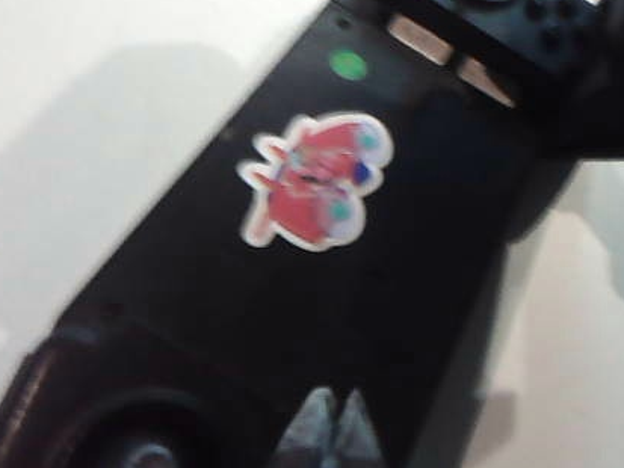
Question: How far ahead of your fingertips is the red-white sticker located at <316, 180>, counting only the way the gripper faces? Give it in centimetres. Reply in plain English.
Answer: In the pointing direction, the distance still to close between the jaws and the red-white sticker located at <316, 180> is 8.6 cm.

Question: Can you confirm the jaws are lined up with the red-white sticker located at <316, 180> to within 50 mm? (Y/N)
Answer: Y

